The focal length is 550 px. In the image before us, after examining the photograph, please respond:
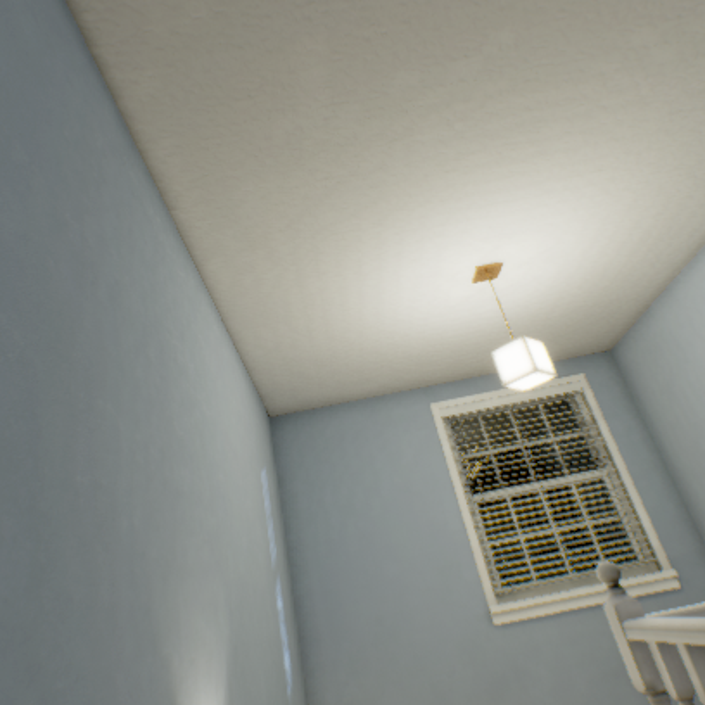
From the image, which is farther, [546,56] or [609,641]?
[609,641]

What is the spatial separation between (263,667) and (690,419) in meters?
3.22

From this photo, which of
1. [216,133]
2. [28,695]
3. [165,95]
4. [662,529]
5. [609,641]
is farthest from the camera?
[662,529]

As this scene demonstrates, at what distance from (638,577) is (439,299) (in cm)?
244

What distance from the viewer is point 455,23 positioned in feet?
5.61

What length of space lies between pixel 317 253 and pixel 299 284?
0.28m

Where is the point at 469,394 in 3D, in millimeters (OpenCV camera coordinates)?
(950, 326, 4708)

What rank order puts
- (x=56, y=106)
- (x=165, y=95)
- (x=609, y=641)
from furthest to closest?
(x=609, y=641)
(x=165, y=95)
(x=56, y=106)

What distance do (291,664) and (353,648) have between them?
72 centimetres

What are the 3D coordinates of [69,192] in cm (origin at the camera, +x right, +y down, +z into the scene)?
(-66, -37, 122)

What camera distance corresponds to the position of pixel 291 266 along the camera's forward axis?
2.75m

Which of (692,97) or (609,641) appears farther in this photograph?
(609,641)

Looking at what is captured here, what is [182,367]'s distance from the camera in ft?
6.55

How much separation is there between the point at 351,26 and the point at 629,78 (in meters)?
1.15

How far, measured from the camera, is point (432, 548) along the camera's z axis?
423 centimetres

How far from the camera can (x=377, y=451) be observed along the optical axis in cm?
453

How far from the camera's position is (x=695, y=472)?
13.5ft

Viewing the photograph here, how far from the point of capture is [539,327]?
4.09m

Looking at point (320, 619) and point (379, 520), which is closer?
point (320, 619)

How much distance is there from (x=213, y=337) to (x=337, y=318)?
0.88 m

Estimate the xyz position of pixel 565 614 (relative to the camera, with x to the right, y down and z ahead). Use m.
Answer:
(1.44, 1.76, 4.05)

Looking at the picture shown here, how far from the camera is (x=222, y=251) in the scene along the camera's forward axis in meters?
2.51

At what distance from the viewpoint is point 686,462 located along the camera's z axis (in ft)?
13.7
